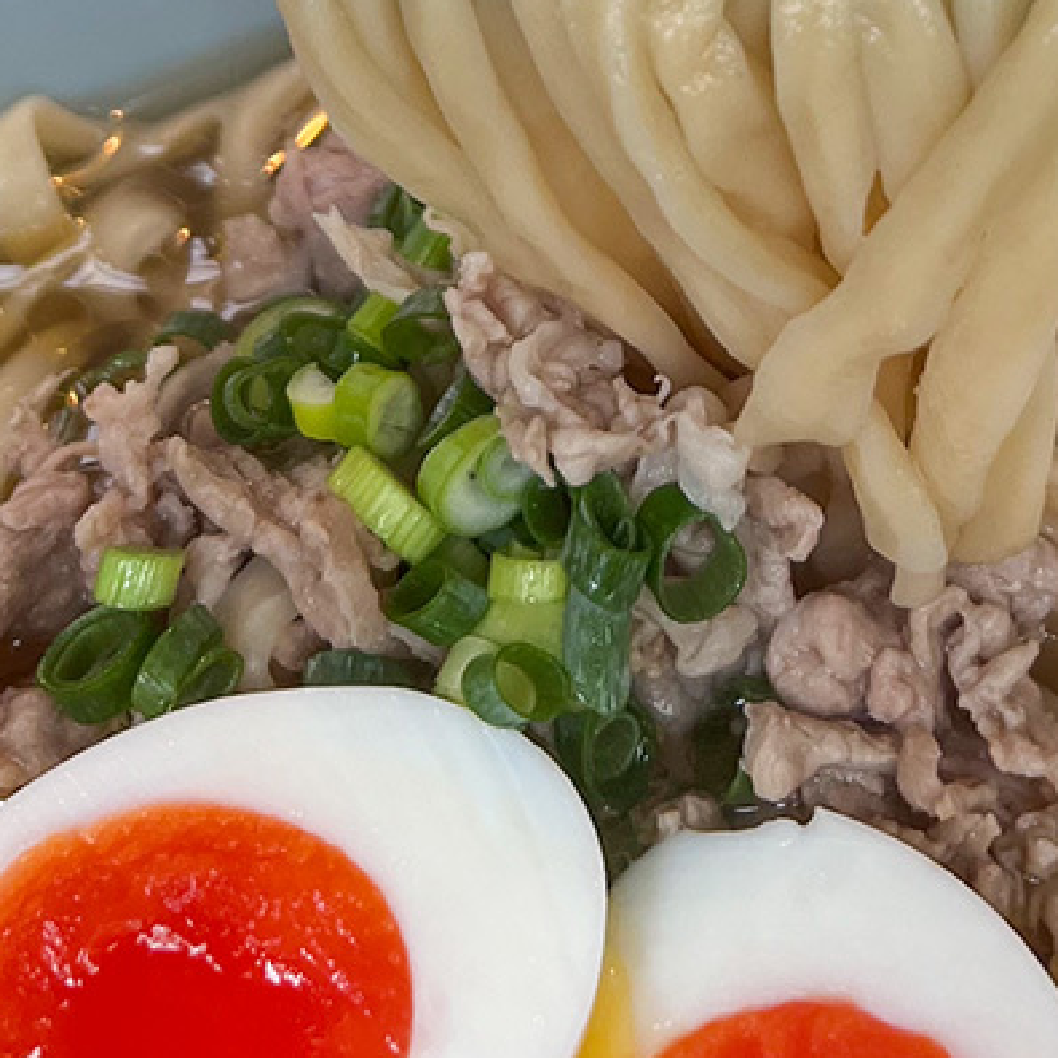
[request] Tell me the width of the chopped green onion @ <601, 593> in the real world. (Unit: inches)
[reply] Close to 0.2 inches.
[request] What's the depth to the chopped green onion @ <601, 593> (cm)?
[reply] I'd say 17.8 centimeters.
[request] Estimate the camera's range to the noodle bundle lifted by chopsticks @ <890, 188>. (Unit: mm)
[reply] Looks like 167 millimeters.
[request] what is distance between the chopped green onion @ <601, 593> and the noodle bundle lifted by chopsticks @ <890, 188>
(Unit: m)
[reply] About 0.039 meters apart.
